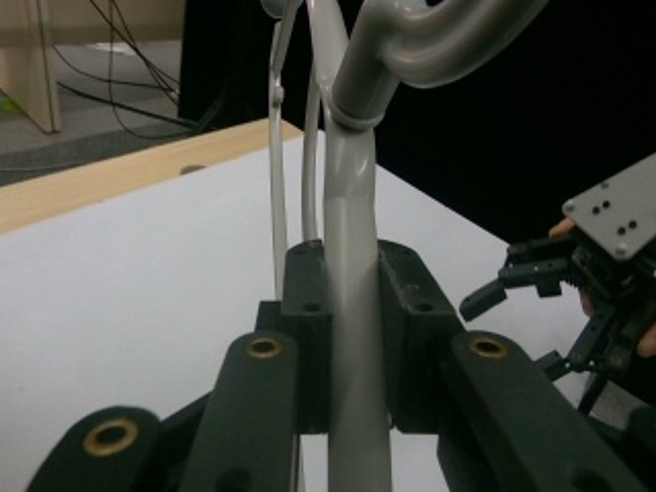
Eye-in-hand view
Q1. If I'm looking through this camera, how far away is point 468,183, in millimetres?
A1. 1098

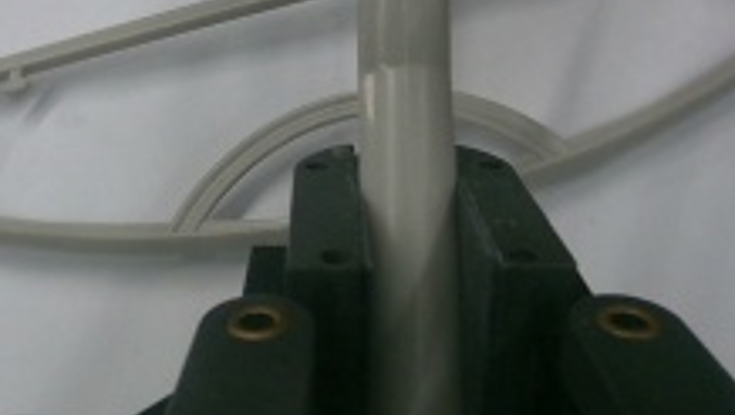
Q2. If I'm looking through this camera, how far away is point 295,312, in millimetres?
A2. 75

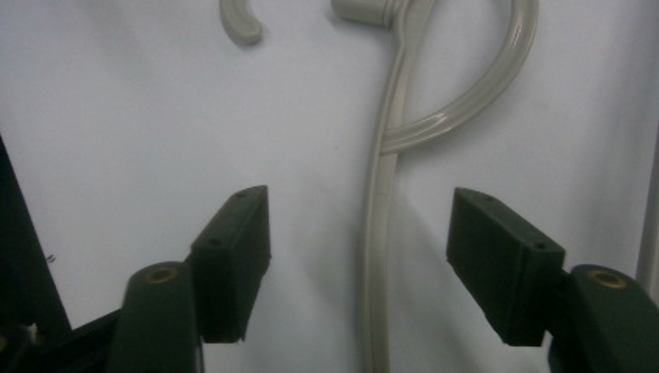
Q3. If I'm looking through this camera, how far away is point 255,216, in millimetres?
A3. 84

